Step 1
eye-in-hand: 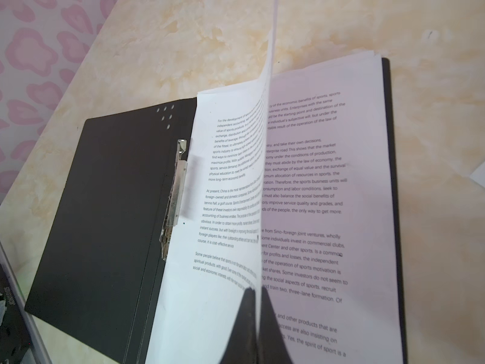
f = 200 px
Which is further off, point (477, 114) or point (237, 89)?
Point (237, 89).

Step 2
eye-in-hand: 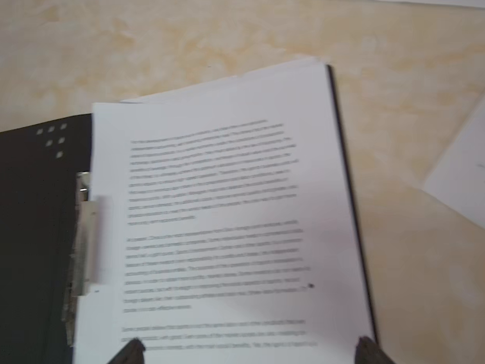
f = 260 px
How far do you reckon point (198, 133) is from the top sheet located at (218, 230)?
Approximately 0.086 m.

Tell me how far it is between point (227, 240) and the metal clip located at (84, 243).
Approximately 0.126 m.

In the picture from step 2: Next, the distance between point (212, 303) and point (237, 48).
Approximately 0.216 m.

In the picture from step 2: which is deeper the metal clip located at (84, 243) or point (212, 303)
The metal clip located at (84, 243).

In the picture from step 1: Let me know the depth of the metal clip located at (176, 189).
Approximately 0.249 m.

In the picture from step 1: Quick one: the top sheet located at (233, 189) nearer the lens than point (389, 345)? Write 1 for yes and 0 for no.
0

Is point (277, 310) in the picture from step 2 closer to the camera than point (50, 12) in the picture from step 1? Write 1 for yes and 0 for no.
1

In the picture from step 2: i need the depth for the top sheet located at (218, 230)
Approximately 0.204 m.

